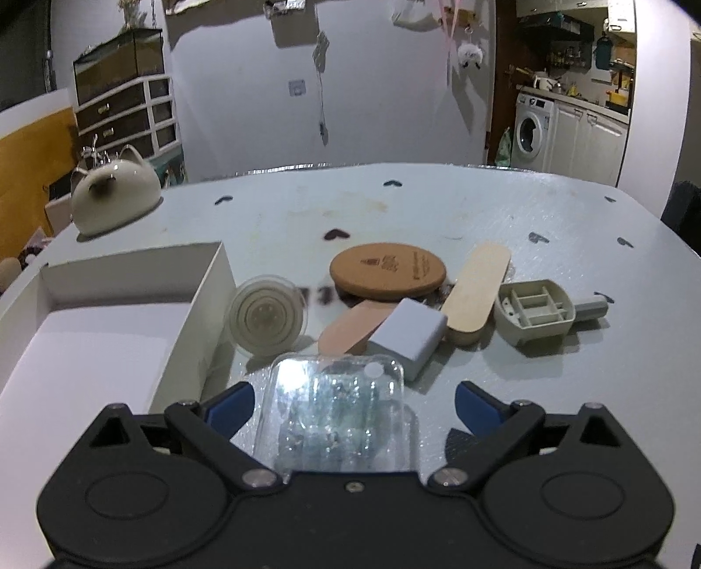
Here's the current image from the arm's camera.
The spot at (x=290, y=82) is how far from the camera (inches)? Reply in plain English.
The camera depth at the spot at (x=290, y=82) is 34.8 inches.

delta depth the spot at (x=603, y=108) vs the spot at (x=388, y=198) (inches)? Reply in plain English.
Depth-wise, the spot at (x=603, y=108) exceeds the spot at (x=388, y=198) by 34.7 inches.

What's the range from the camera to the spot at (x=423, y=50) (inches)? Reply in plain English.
Along the camera's viewing axis, the spot at (x=423, y=50) is 31.6 inches out.

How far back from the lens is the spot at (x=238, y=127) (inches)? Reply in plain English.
In camera coordinates, the spot at (x=238, y=127) has a depth of 38.3 inches.

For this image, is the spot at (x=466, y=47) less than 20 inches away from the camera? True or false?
False

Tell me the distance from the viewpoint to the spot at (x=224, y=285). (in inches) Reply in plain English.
The camera sees the spot at (x=224, y=285) at a depth of 9.3 inches.

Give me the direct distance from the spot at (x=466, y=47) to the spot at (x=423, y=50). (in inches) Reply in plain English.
The 3D distance between the spot at (x=466, y=47) and the spot at (x=423, y=50) comes to 5.5 inches.

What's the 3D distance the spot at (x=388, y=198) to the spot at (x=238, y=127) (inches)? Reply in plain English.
The real-world distance between the spot at (x=388, y=198) and the spot at (x=238, y=127) is approximately 34.5 inches.

